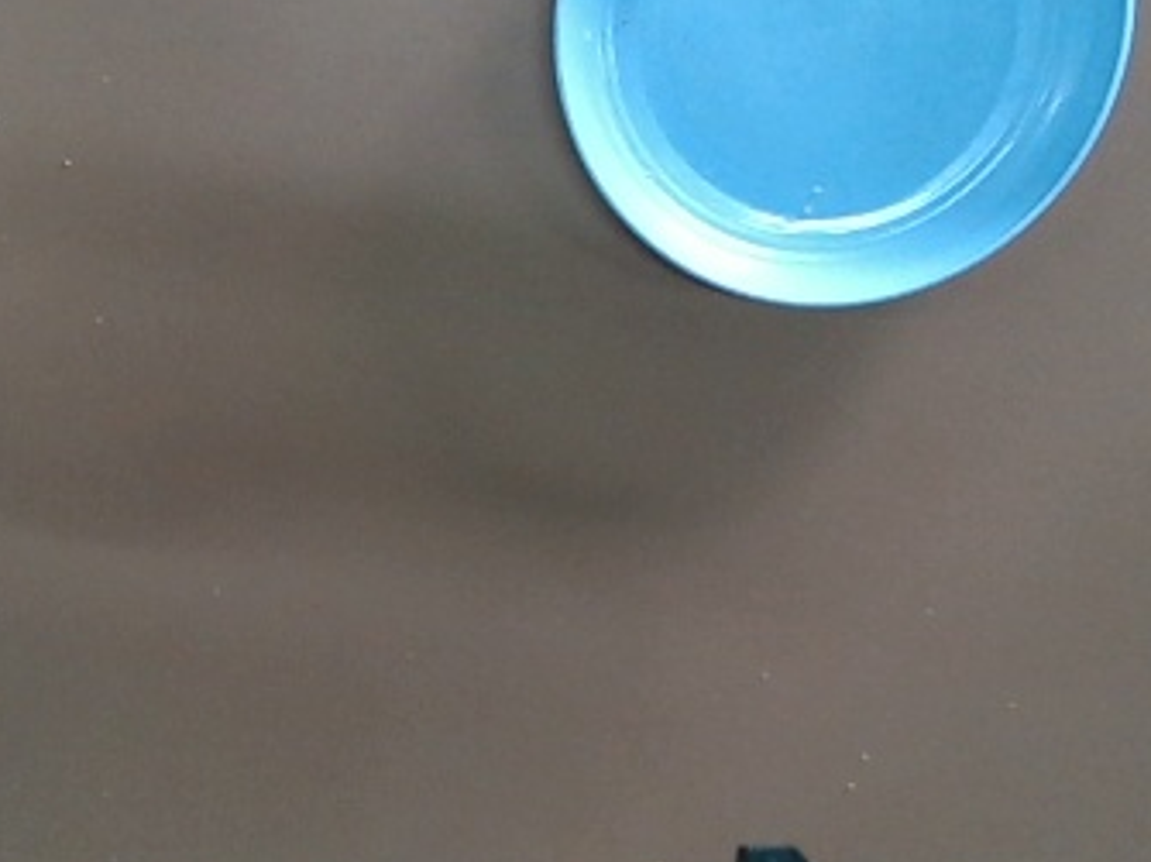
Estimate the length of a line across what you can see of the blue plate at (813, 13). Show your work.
Real size ≈ 19.6 cm
Endpoints: (558, 13), (1132, 13)
Apparent size = 1132 − 558 = 574 px
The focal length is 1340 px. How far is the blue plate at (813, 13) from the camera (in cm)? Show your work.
Distance from the camera = focal length × real size / apparent size = 1340 × 19.6 / 574 = 45.8 cm
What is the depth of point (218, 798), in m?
0.604
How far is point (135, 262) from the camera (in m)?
0.526
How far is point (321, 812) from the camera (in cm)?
60.3
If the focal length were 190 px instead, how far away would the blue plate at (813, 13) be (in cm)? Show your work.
Distance from the camera = focal length × real size / apparent size = 190 × 19.6 / 574 = 6.5 cm
